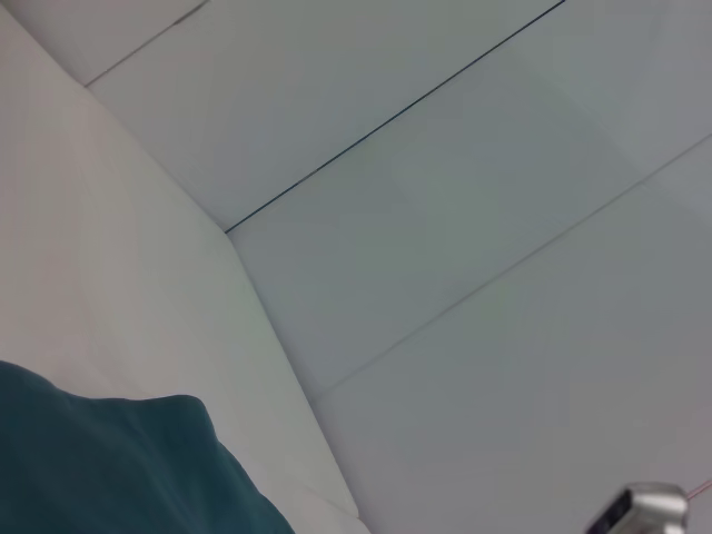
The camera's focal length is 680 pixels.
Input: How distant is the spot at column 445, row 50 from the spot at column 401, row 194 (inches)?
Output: The spot at column 401, row 194 and the spot at column 445, row 50 are 10.1 in apart.
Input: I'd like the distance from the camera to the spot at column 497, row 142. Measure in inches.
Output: In camera coordinates, the spot at column 497, row 142 has a depth of 44.4 in.
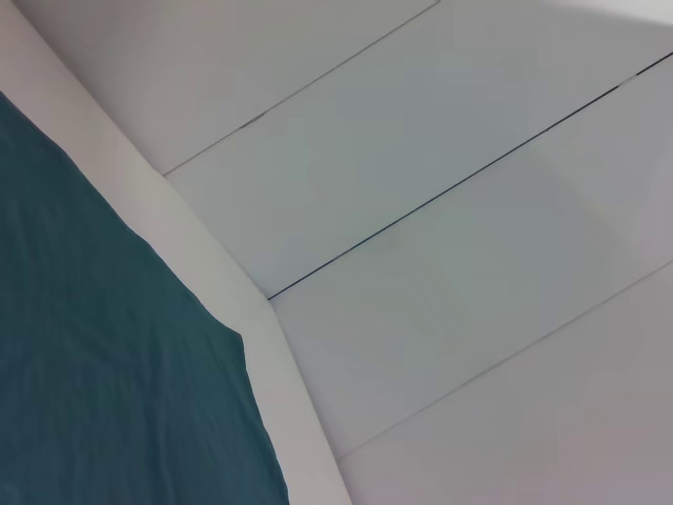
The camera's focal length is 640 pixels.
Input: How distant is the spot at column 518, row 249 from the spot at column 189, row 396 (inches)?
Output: The spot at column 189, row 396 and the spot at column 518, row 249 are 29.7 in apart.
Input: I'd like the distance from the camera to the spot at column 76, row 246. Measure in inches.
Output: In camera coordinates, the spot at column 76, row 246 has a depth of 21.8 in.
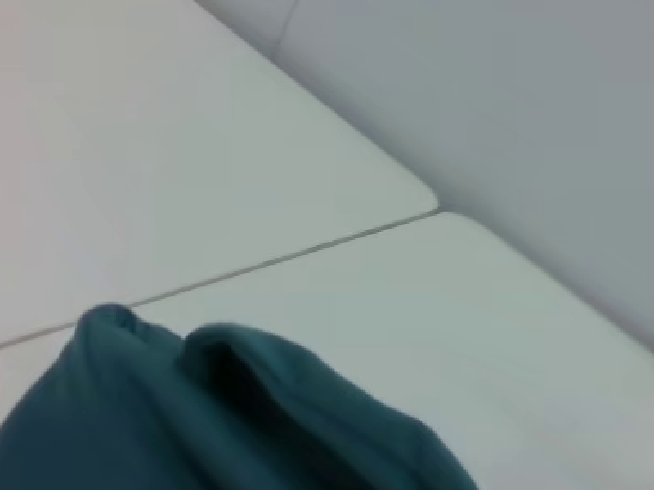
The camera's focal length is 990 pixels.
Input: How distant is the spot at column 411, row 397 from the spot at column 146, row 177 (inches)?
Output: The spot at column 146, row 177 and the spot at column 411, row 397 are 7.8 in apart.
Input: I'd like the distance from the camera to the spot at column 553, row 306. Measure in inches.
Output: In camera coordinates, the spot at column 553, row 306 has a depth of 26.0 in.
